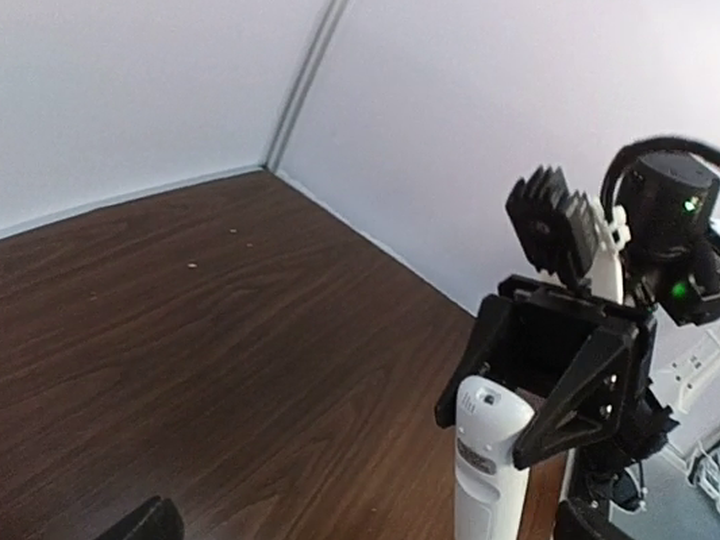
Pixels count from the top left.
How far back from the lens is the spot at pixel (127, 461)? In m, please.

0.316

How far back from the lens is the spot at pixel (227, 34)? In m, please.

0.613

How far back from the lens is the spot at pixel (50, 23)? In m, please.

0.372

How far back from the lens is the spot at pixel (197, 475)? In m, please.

0.335

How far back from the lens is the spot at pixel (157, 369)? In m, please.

0.402

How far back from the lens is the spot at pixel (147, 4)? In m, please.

0.466

